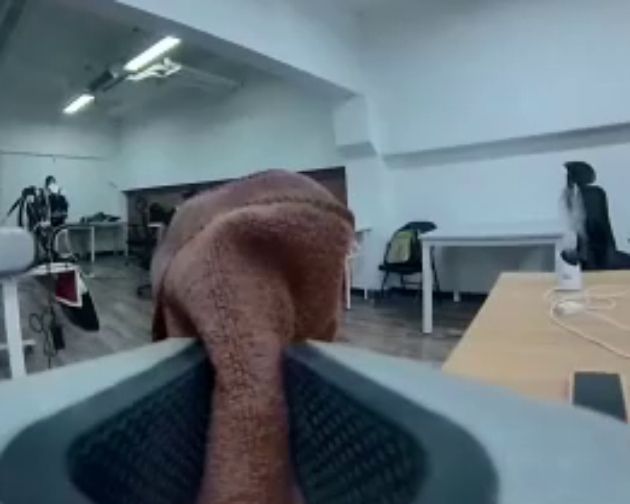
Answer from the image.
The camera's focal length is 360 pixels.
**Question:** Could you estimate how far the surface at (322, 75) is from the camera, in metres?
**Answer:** 2.908 metres

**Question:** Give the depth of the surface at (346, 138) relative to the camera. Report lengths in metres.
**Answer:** 3.627 metres

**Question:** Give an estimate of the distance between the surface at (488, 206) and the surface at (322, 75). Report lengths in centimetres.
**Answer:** 193.0 centimetres

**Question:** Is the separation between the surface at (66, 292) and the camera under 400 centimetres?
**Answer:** yes

